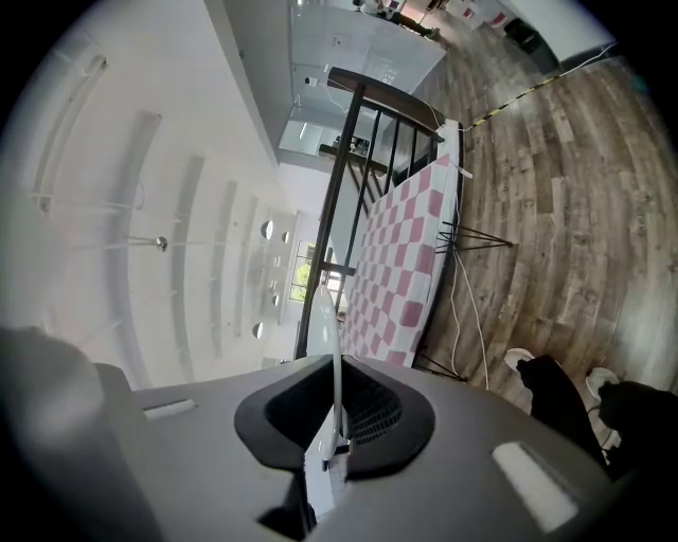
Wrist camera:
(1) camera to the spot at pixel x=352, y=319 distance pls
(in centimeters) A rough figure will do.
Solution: Estimated at 92cm.
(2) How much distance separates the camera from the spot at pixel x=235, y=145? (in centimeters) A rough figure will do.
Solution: Looks like 202cm.
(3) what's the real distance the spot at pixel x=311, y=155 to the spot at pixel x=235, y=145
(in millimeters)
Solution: I get 1685mm.
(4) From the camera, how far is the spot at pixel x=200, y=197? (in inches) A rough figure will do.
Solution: Around 103in.
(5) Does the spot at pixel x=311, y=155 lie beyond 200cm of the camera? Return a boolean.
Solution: True
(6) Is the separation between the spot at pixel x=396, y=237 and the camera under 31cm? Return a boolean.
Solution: False
